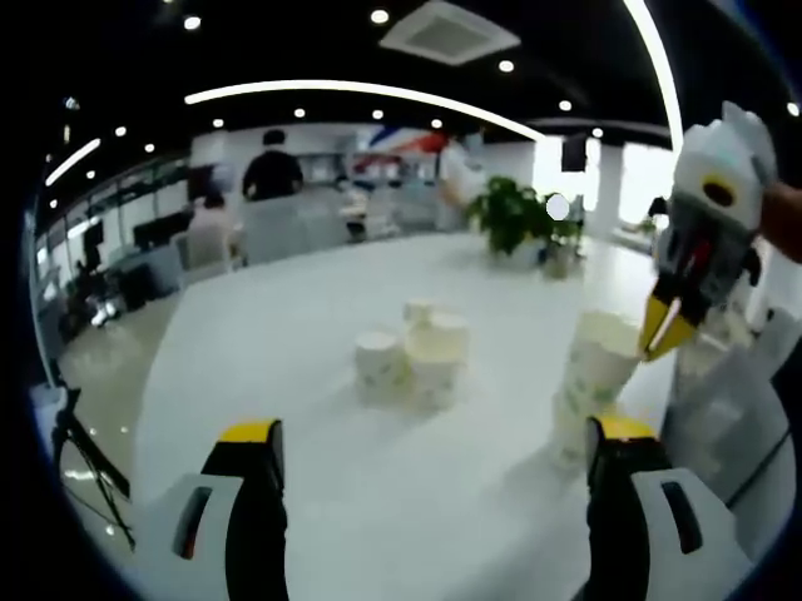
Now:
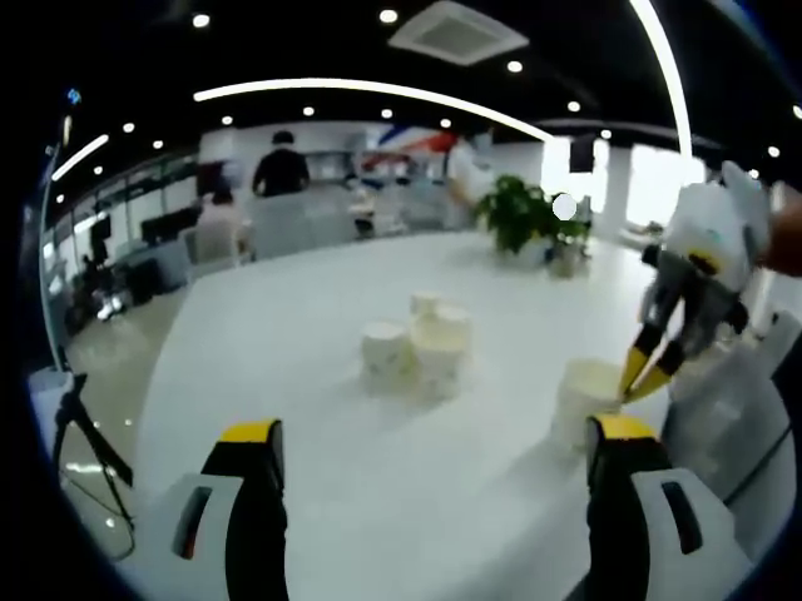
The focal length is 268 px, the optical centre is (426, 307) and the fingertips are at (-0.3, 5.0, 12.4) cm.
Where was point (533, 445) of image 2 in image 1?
[531, 452]
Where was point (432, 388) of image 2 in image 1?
[428, 398]
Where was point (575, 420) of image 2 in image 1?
[574, 431]
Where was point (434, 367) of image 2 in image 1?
[429, 377]
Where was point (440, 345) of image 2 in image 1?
[435, 355]
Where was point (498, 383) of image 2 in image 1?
[494, 391]
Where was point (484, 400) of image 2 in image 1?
[480, 408]
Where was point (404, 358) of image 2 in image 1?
[398, 368]
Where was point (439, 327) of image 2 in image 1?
[433, 336]
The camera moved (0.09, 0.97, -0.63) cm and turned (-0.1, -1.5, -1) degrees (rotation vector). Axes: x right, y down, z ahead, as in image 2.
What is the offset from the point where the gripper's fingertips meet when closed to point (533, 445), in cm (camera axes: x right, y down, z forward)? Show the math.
Same point in image 1: (531, 452)
Lens distortion: too large to triangulate
Estimated depth ≈ 25.6 cm
Right of the camera ≈ 12.0 cm
Down from the camera ≈ 15.5 cm
Offset = (right, down, depth) - fingertips = (12.0, 15.5, 25.6) - (-0.3, 5.0, 12.4) = (12.3, 10.5, 13.2) cm
Would the fingertips close on that exact spot? no
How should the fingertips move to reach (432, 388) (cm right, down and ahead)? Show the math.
Same point in image 1: (428, 398)
Lens distortion: small
With the camera's turn undone = (428, 398) rotated by (0.1, 1.5, 1) degrees = (433, 398)
Parallax in y = 398 - 388 = 10 px
Pixels from centre = 398 - 307 = 91 px
Depth = (focal length · move down - pixels from centre · move ahead) / parallax = (268 · 0.97 - 91 · (-0.63)) / 10 = (259.96 - (-57.33)) / 10 = 317.29 / 10 = 31.7 cm
Right of the camera ≈ 0.8 cm
Down from the camera ≈ 9.9 cm
Offset = (right, down, depth) - fingertips = (0.8, 9.9, 31.7) - (-0.3, 5.0, 12.4) = (1.1, 4.9, 19.3) cm
Would the fingertips close on that exact spot? no
